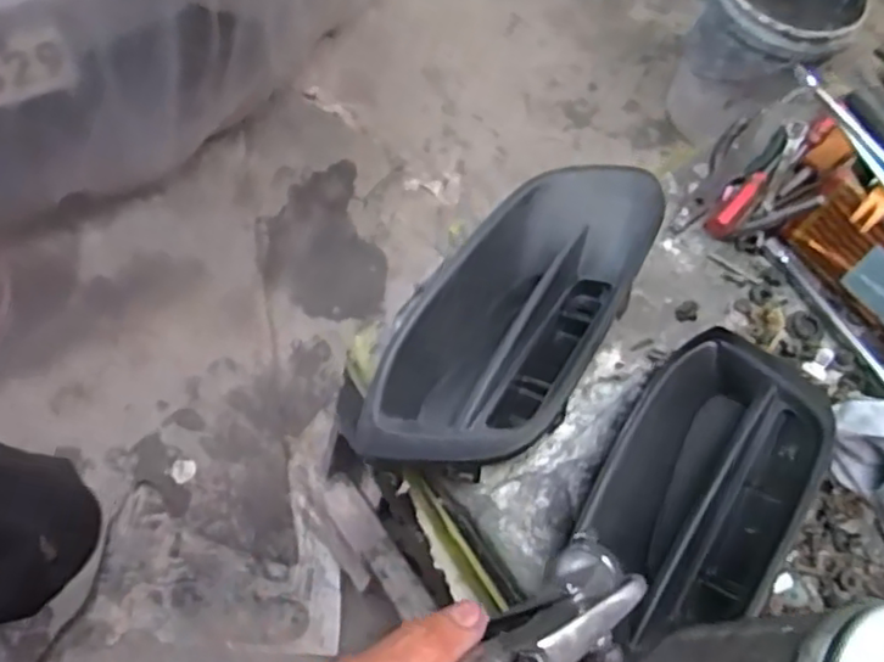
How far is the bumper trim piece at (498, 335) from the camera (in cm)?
59.7
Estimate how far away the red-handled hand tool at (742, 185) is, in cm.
73.4
